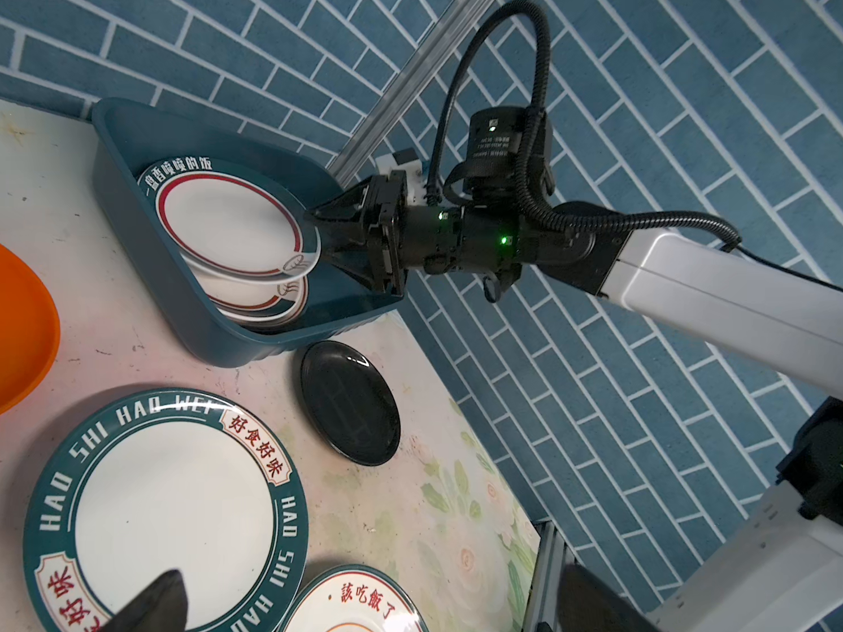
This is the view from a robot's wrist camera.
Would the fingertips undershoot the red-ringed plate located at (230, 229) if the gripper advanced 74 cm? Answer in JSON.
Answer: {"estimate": false}
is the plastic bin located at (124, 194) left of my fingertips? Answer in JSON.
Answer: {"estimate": true}
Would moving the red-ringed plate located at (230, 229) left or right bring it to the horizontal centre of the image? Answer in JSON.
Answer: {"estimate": "right"}
